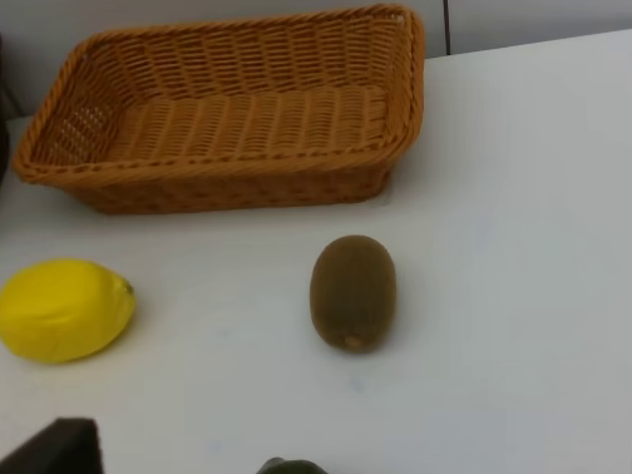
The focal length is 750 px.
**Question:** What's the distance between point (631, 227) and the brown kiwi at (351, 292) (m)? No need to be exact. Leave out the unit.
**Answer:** 0.19

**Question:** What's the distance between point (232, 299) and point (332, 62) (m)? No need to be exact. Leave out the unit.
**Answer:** 0.24

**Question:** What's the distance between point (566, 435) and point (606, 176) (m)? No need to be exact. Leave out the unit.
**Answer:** 0.21

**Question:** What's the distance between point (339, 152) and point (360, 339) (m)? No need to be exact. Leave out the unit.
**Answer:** 0.13

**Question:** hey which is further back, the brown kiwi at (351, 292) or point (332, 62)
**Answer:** point (332, 62)

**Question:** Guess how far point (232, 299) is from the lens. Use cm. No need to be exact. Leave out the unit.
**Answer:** 51

